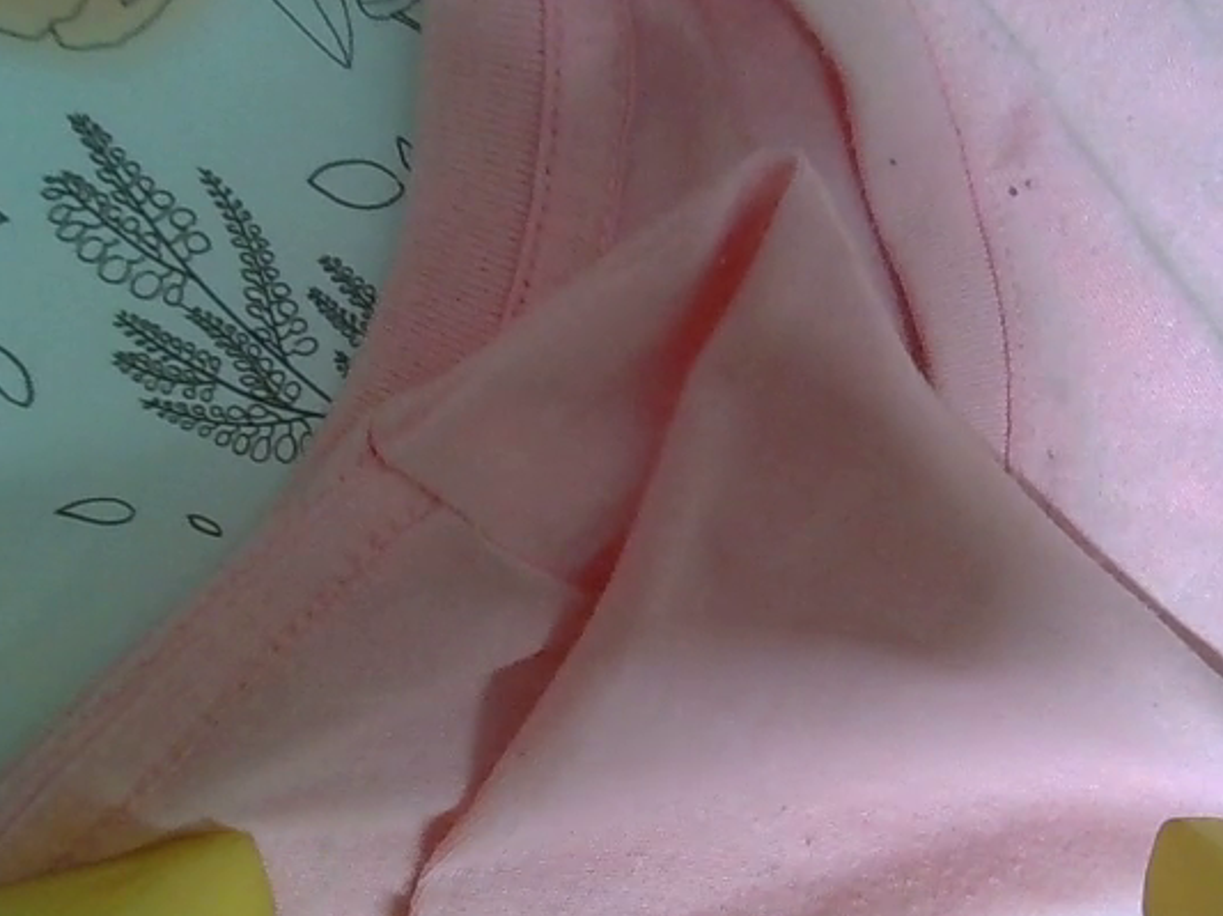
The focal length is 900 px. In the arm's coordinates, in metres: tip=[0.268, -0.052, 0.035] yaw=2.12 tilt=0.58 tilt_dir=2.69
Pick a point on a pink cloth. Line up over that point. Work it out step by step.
Pink cloth: pixel (659, 662)
Spot straight below the gripper: (625, 797)
Offset right in the picture ≈ 0.004 m
Offset up in the picture ≈ 0.016 m
Picture right, in the arm's axes = (cos(yaw), sin(yaw)) = (cos(2.12), sin(2.12)) = (-0.522, 0.853)
Picture up, in the arm's axes = (-sin(yaw), cos(yaw)) = (-0.853, -0.522)
Move = offset right × picture right + offset up × picture up = 0.004 × (-0.522, 0.853) + 0.016 × (-0.853, -0.522) = (-0.016, -0.005) m
New position = tip + move = (0.268, -0.052) + (-0.016, -0.005) = (0.252, -0.057) m
Length of the move = √((-0.016)² + (-0.005)²) = 0.017 m
Lined up to begin with (within 0.02 m)? 0.017 < 0.02, so yes
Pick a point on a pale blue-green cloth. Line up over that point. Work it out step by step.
Pale blue-green cloth: pixel (154, 193)
Spot straight below the gripper: (625, 797)
Offset right in the picture ≈ -0.045 m
Offset up in the picture ≈ 0.068 m
Picture right, in the arm's axes = (cos(yaw), sin(yaw)) = (cos(2.12), sin(2.12)) = (-0.522, 0.853)
Picture up, in the arm's axes = (-sin(yaw), cos(yaw)) = (-0.853, -0.522)
Move = offset right × picture right + offset up × picture up = -0.045 × (-0.522, 0.853) + 0.068 × (-0.853, -0.522) = (-0.035, -0.074) m
New position = tip + move = (0.268, -0.052) + (-0.035, -0.074) = (0.233, -0.126) m
Length of the move = √((-0.035)² + (-0.074)²) = 0.082 m
Lined up to begin with (within 0.02 m)? 0.082 ≥ 0.02, so no
